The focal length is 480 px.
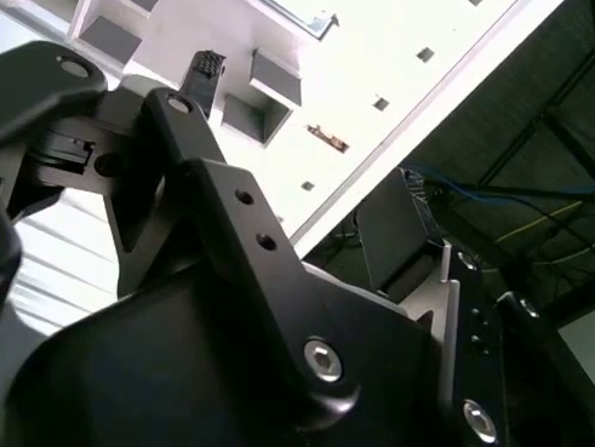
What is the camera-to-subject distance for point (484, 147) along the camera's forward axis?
49.20 inches

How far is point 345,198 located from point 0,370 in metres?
0.32

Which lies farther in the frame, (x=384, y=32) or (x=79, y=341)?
(x=384, y=32)

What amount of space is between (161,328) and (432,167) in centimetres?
127.9

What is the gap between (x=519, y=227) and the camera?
1.43m

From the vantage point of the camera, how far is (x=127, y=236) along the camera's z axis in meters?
0.11

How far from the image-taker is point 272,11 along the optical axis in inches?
10.61

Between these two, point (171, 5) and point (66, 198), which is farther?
point (66, 198)

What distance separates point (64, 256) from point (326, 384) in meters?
0.40

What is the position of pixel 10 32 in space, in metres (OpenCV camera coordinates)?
(-0.177, -0.118, 0.287)

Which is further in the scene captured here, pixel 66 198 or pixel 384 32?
pixel 66 198

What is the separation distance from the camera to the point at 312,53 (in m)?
0.30

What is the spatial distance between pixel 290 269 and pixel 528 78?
122.6 centimetres

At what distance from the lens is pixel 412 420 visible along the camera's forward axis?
81 millimetres

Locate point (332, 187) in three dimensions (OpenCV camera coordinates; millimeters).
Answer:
(26, -27, 366)

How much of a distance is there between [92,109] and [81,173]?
14mm

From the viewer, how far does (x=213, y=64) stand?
152 millimetres

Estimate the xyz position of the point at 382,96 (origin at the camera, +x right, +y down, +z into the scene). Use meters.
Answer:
(0.055, -0.083, 0.323)

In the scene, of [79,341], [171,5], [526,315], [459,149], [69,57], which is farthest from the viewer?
[459,149]

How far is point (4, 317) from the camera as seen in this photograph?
0.208 feet

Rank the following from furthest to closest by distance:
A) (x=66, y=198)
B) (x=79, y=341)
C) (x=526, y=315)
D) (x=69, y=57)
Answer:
(x=66, y=198) > (x=526, y=315) > (x=69, y=57) > (x=79, y=341)

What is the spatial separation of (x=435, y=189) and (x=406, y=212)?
1.24 m

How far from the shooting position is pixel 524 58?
1.11 meters
